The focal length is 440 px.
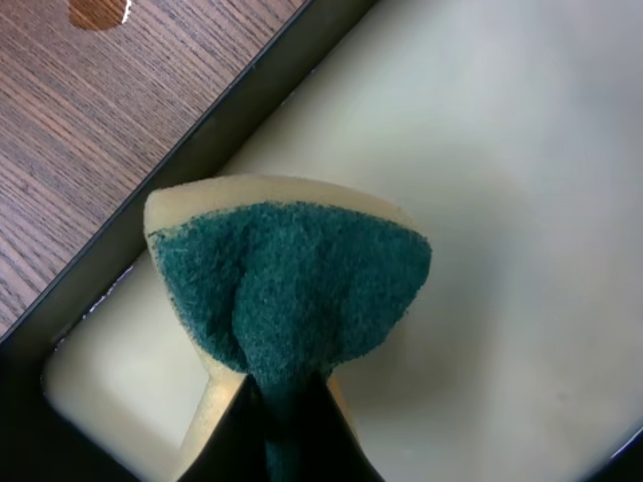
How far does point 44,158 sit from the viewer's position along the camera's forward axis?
0.139 metres

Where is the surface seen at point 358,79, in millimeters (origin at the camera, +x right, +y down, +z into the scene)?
(11, -51, 139)

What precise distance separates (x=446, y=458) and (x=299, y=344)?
112 millimetres

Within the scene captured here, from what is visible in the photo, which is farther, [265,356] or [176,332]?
[176,332]

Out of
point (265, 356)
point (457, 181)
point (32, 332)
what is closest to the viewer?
point (265, 356)

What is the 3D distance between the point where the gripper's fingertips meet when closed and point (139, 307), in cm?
7.4

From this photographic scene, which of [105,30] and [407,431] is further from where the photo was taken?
[407,431]

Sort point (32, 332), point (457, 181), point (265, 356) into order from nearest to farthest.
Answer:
1. point (265, 356)
2. point (32, 332)
3. point (457, 181)

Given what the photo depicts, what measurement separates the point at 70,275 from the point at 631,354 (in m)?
0.184

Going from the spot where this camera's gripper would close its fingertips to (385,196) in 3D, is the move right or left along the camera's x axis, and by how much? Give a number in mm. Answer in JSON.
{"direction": "right", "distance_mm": 29}

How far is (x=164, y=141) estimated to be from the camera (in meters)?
0.141

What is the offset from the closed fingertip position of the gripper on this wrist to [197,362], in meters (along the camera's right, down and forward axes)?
(-0.035, 0.009, 0.055)

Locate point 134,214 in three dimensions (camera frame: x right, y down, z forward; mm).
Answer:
(-48, -7, 109)

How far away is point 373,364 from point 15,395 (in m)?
0.119

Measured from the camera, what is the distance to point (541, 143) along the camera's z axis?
14.7 centimetres

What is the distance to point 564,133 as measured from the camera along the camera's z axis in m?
0.147

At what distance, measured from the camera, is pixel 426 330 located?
0.155 metres

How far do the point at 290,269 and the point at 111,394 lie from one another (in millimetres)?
107

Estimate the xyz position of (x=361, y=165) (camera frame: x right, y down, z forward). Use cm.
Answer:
(1.3, -2.5, 14.4)

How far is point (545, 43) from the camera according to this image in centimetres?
14.1

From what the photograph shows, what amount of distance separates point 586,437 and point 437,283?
8.2 cm

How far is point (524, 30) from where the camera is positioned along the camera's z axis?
0.140 metres

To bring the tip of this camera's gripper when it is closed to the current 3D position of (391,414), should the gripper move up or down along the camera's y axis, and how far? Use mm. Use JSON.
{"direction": "down", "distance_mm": 29}

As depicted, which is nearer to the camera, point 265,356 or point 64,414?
point 265,356

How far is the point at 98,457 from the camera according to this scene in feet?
0.487

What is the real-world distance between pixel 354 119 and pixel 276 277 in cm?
7.7

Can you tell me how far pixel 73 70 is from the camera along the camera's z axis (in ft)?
0.444
